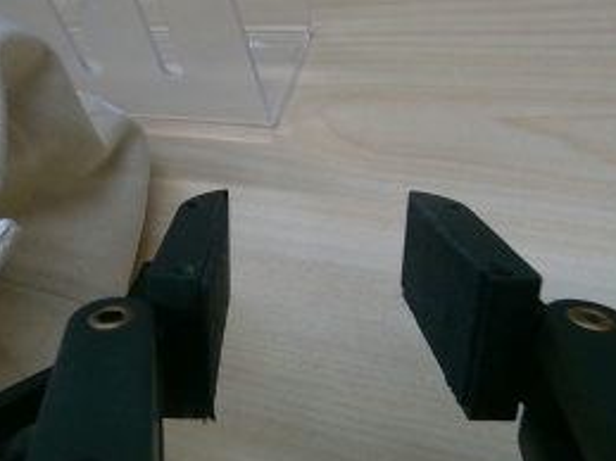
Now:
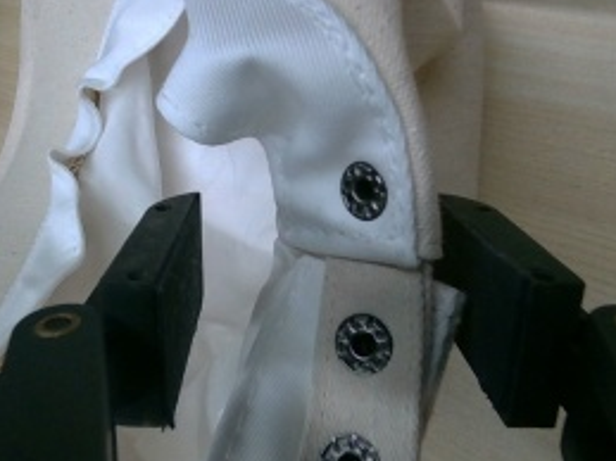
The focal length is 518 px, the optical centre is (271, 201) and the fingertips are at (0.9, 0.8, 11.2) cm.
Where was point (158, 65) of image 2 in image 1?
out of view
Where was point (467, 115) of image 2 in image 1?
[123, 224]
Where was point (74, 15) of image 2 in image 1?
out of view
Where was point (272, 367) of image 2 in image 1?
out of view
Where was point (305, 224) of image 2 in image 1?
out of view
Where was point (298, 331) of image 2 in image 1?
out of view
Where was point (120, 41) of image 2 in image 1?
out of view
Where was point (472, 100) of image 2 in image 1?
[130, 216]
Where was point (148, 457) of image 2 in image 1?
out of view
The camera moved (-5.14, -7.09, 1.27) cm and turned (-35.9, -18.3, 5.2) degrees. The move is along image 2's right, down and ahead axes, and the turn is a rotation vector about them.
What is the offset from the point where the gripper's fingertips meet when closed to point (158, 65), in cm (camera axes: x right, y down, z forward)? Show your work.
Match in image 1: out of view, so can't triangulate
Depth: about 20.4 cm
Right of the camera = (x - centre x) * depth / focal length = (158 - 271) * 20.4 / 518 = -4.5 cm
Down from the camera = (y - centre y) * depth / focal length = (65 - 201) * 20.4 / 518 = -5.4 cm
From the fingertips = (right, down, depth) - fingertips = (-4.5, -5.4, 20.4) - (0.9, 0.8, 11.2) = (-5.4, -6.2, 9.2) cm
Is that point where the fingertips would close? no
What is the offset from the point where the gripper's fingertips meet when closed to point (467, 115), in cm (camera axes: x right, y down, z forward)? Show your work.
Match in image 1: (123, 224)
Lens distortion: small
With the camera's turn undone = (123, 224) rotated by (35.9, 18.3, -5.2) degrees = (273, -127)
Disparity in y = -127 - 115 = -242 px
Pixels from centre = -127 - 201 = -328 px
Depth = (focal length * move down - pixels from centre * move ahead) / disparity = (518 * (-7.09) - (-328) * 1.27) / (-242) = (-3672.62 - (-416.56)) / (-242) = -3256.06 / (-242) = 13.5 cm
Right of the camera = (x - centre x) * depth / focal length = (467 - 271) * 13.5 / 518 = 5.1 cm
Down from the camera = (y - centre y) * depth / focal length = (115 - 201) * 13.5 / 518 = -2.2 cm
From the fingertips = (right, down, depth) - fingertips = (5.1, -2.2, 13.5) - (0.9, 0.8, 11.2) = (4.2, -3.0, 2.3) cm
Is that point where the fingertips would close? no
